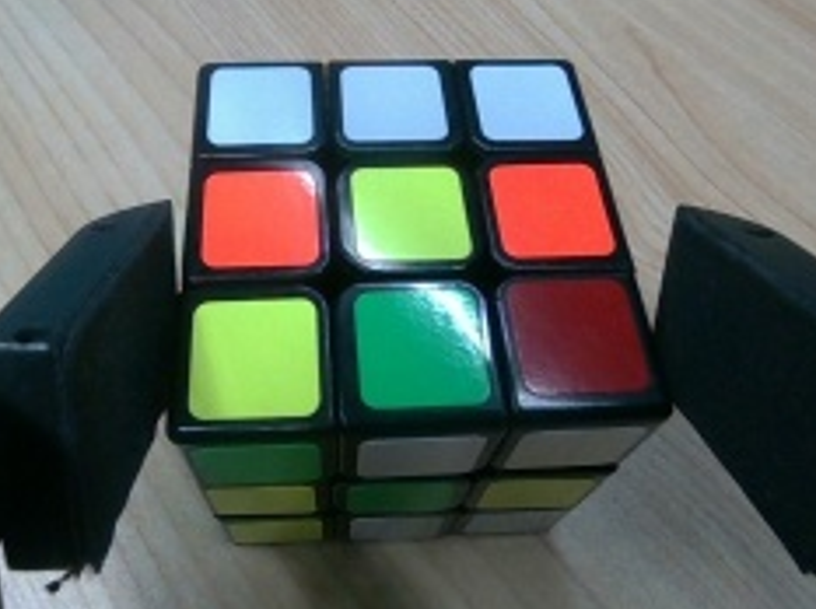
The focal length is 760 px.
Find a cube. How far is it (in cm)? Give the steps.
Location: (408, 215)
Endpoints: (188, 305), (636, 295)
Span in the image = √((636 - 188)² + (305 - 295)²) = 448 px
Actual span ≈ 5.0 cm
Depth = focal length × actual span / span in the image = 760 × 5.0 / 448 = 8.5 cm
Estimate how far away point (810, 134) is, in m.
0.180
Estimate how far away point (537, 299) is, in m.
0.084
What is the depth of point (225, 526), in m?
0.118
